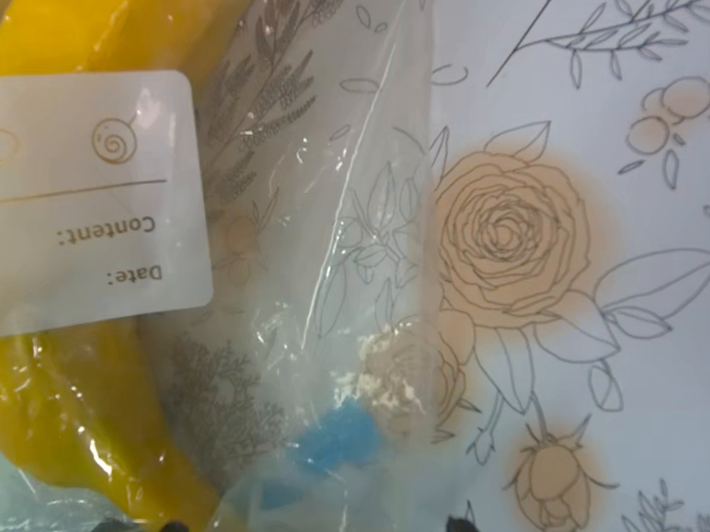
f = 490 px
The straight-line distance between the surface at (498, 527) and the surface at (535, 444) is 2.1 cm.
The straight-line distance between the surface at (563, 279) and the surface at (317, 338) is 6.5 cm.
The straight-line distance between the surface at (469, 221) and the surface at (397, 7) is 6.2 cm.
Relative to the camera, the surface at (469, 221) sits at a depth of 13.0 cm.
